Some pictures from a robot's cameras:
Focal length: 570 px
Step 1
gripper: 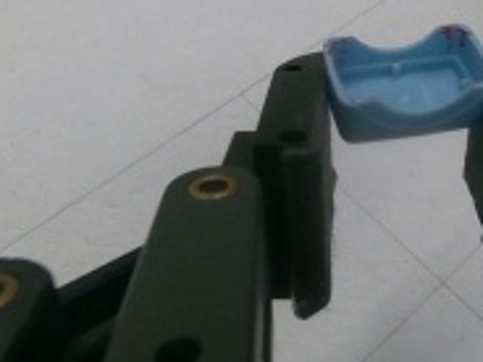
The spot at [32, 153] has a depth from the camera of 7.7 in.
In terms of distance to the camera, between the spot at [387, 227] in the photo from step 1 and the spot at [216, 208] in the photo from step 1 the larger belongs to the spot at [387, 227] in the photo from step 1.
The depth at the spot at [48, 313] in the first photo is 2.7 in.
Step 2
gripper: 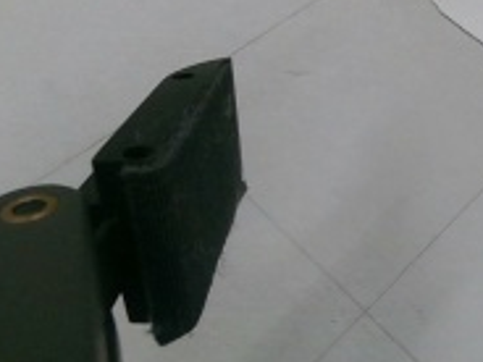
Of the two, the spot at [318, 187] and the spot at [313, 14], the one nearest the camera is the spot at [318, 187].
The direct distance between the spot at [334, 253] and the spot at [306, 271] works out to 0.4 in.
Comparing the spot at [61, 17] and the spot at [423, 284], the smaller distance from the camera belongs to the spot at [423, 284].
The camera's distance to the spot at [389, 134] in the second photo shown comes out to 6.9 in.
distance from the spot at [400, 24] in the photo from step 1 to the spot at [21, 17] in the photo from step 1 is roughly 5.6 in
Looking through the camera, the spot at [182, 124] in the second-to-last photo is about 7.6 in away.
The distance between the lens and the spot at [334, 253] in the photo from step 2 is 6.3 in.
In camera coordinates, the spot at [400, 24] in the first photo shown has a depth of 8.0 in.
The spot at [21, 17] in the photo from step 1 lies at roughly 9.1 in from the camera.
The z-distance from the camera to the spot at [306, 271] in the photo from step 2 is 6.2 in.
